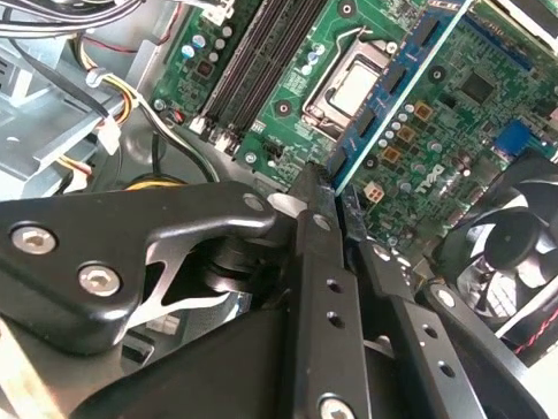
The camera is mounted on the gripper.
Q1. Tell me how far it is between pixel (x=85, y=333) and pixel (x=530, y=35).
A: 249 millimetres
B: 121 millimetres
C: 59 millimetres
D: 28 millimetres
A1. A

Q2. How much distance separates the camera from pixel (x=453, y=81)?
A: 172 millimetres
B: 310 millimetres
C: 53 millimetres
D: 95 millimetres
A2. B

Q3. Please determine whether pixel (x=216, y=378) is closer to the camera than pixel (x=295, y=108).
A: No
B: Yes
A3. B

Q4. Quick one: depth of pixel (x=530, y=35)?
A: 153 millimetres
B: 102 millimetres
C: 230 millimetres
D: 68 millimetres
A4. C

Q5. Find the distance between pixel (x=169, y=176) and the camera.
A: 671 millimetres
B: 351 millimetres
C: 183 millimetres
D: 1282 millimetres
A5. B

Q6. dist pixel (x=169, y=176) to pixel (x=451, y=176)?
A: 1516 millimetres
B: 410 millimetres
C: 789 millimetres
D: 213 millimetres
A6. D

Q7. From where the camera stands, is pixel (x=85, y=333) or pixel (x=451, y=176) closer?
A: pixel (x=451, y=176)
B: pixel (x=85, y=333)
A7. B

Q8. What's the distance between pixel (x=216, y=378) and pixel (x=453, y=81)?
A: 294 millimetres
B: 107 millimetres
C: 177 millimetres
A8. A

